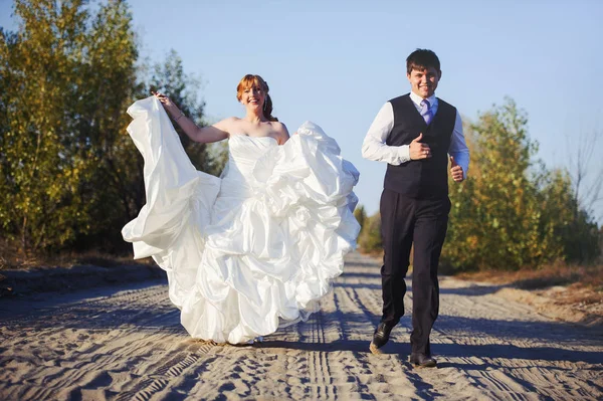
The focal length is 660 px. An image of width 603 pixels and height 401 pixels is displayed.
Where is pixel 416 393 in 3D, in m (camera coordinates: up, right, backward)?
(-1.35, 0.80, -4.60)

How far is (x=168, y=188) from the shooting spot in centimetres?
628

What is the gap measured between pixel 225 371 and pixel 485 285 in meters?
17.2

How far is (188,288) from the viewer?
6.50m

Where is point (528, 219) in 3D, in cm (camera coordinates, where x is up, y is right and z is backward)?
(-68, 811, -2356)

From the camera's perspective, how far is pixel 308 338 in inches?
286

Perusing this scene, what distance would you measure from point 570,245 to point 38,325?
2137 centimetres

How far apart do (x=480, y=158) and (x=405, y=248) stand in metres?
21.9

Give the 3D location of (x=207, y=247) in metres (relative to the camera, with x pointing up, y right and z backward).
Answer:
(-0.45, -0.90, -6.33)

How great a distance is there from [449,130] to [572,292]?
10637 mm

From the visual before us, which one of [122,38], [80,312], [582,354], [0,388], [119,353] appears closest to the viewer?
[0,388]

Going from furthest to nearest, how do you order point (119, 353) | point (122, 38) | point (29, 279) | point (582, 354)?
point (122, 38), point (29, 279), point (582, 354), point (119, 353)

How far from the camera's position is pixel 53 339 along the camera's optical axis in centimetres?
620

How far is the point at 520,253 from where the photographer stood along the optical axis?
23.7 meters

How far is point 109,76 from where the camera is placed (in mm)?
21641

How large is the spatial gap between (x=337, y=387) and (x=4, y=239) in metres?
16.4

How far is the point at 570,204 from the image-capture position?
24562 millimetres

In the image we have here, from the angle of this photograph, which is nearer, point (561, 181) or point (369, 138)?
point (369, 138)

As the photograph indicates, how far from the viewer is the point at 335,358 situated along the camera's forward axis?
5.96m

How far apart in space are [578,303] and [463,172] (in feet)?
27.9

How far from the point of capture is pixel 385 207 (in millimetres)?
5969

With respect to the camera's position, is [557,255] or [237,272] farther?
[557,255]

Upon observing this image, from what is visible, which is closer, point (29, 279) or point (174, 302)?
point (174, 302)
